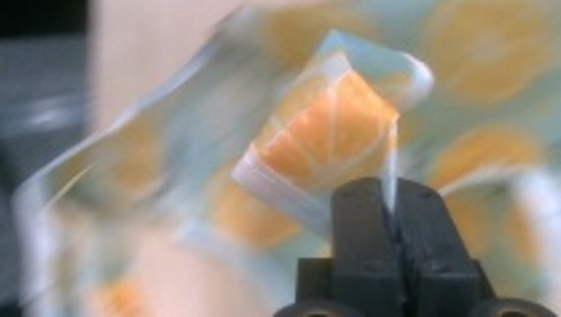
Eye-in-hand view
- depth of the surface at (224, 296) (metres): 0.227
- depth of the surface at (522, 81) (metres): 0.262
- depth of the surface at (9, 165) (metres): 1.209
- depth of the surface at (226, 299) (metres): 0.226
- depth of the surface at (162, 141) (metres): 0.263
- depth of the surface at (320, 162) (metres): 0.143
